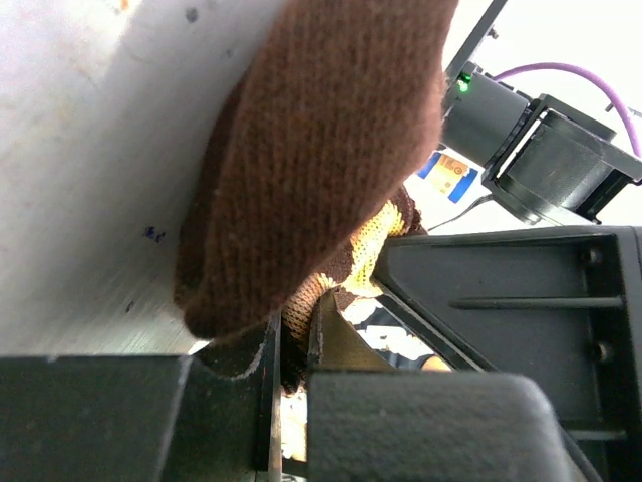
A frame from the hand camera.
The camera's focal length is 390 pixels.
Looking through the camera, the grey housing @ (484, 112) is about 306 millimetres away.
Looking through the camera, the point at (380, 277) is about 138 millimetres away.
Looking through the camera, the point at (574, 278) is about 126 millimetres away.
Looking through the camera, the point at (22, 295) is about 43 millimetres away.
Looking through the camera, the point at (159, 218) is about 61 millimetres away.
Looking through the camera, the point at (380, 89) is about 65 millimetres away.
